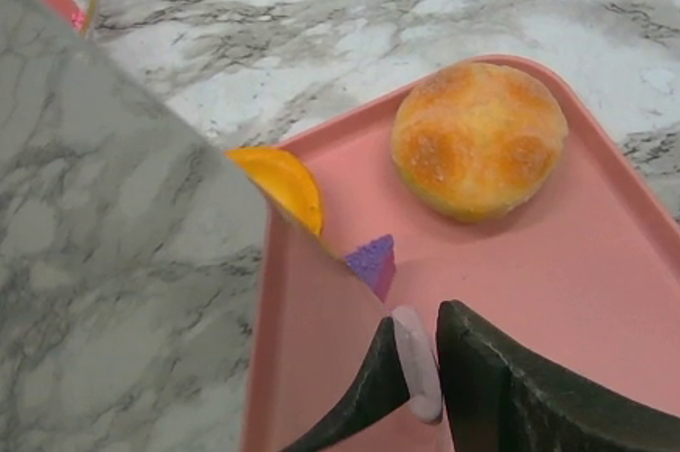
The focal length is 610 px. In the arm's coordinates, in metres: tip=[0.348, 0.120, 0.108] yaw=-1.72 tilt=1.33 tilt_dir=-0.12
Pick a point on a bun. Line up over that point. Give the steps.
Bun: at (479, 133)
Going straight down, the gripper lands at: (351, 396)
Gap right in the picture ≈ 0.056 m
Gap up in the picture ≈ 0.084 m
Picture right, in the arm's axes = (cos(yaw), sin(yaw)) = (cos(-1.72), sin(-1.72)) = (-0.149, -0.989)
Picture up, in the arm's axes = (-sin(yaw), cos(yaw)) = (0.989, -0.149)
Move = gap right × picture right + gap up × picture up = 0.056 × (-0.149, -0.989) + 0.084 × (0.989, -0.149) = (0.075, -0.068) m
Goal = tip + move = (0.348, 0.120) + (0.075, -0.068) = (0.423, 0.052) m
Distance to move = √(0.075² + (-0.068)²) = 0.101 m
Lined up already (within 0.02 m)? 0.101 ≥ 0.02, so no
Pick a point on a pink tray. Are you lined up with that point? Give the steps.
Pink tray: at (590, 273)
Going straight down, the gripper lands at: (351, 396)
Gap right in the picture ≈ 0.094 m
Gap up in the picture ≈ 0.041 m
Picture right, in the arm's axes = (cos(yaw), sin(yaw)) = (cos(-1.72), sin(-1.72)) = (-0.149, -0.989)
Picture up, in the arm's axes = (-sin(yaw), cos(yaw)) = (0.989, -0.149)
Move = gap right × picture right + gap up × picture up = 0.094 × (-0.149, -0.989) + 0.041 × (0.989, -0.149) = (0.027, -0.099) m
Goal = tip + move = (0.348, 0.120) + (0.027, -0.099) = (0.375, 0.021) m
Distance to move = √(0.027² + (-0.099)²) = 0.103 m
Lined up (within 0.02 m)? 0.103 ≥ 0.02, so no
